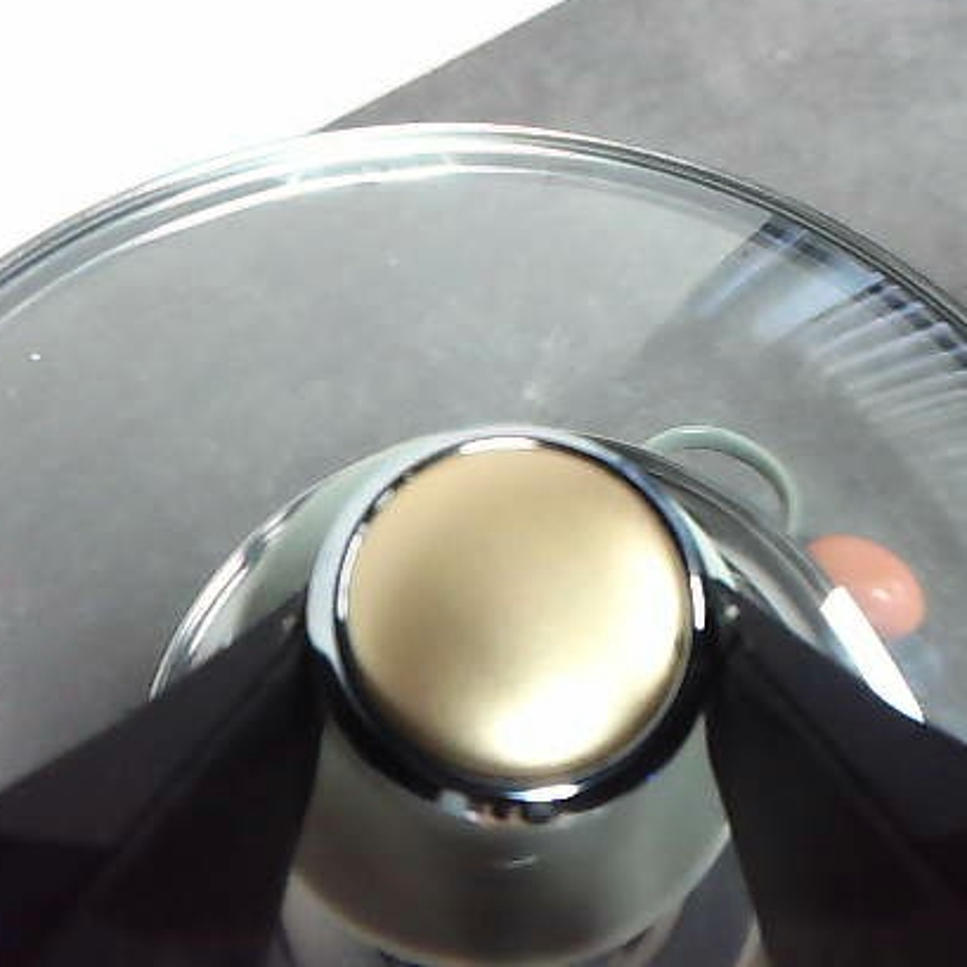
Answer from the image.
- What's the grasp width for the round knob seen at <511, 582>? Round it. Tell me briefly.
- 4 cm, roughly.
